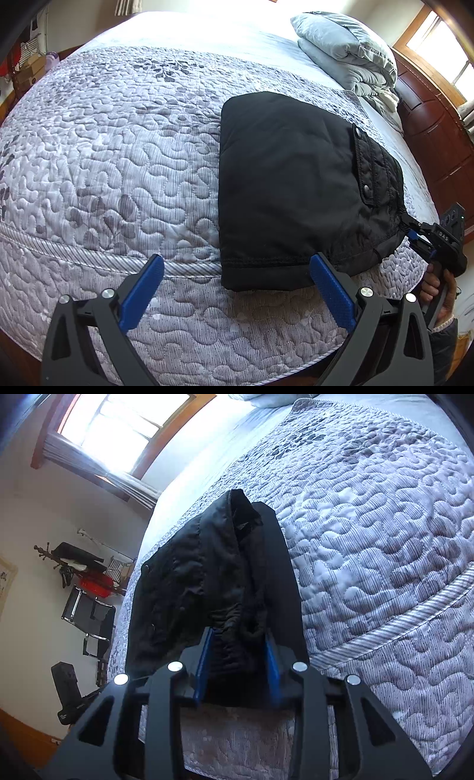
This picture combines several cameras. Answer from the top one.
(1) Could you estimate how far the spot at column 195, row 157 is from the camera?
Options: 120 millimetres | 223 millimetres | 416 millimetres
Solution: 223 millimetres
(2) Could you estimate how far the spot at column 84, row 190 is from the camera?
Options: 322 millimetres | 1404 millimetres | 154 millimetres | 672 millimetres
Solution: 154 millimetres
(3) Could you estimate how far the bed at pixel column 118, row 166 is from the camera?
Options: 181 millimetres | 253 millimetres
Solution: 181 millimetres
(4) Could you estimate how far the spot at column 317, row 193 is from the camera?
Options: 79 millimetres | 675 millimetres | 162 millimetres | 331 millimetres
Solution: 162 millimetres
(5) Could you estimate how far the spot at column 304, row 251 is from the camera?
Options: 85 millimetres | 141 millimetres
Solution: 141 millimetres
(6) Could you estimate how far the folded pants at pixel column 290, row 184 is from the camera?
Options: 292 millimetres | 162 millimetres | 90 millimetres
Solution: 162 millimetres
